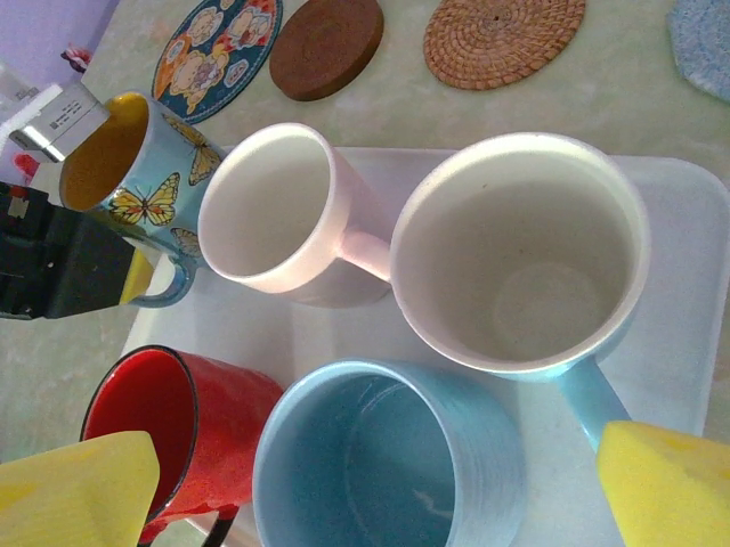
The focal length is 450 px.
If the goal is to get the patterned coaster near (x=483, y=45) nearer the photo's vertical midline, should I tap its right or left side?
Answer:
Right.
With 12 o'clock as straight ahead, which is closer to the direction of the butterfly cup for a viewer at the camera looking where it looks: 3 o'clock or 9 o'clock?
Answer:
9 o'clock.
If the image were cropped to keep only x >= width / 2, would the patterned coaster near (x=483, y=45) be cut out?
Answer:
No.
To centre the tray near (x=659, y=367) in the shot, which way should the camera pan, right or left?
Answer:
Right.
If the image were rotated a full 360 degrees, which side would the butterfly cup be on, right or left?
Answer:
Left.
